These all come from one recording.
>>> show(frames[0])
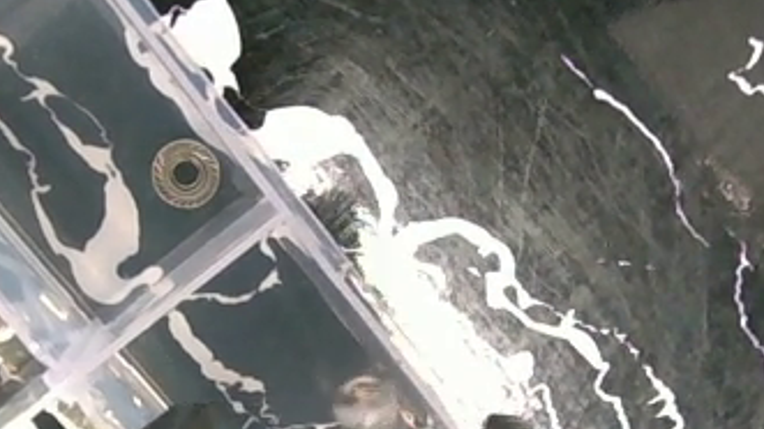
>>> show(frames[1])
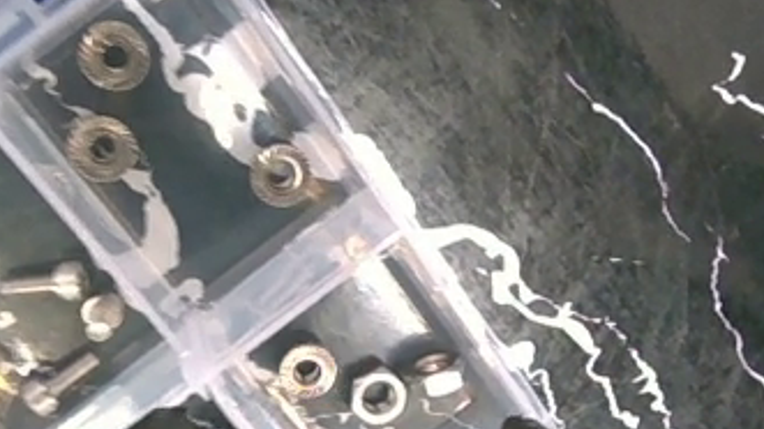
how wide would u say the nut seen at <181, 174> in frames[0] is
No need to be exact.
approximately 14 mm
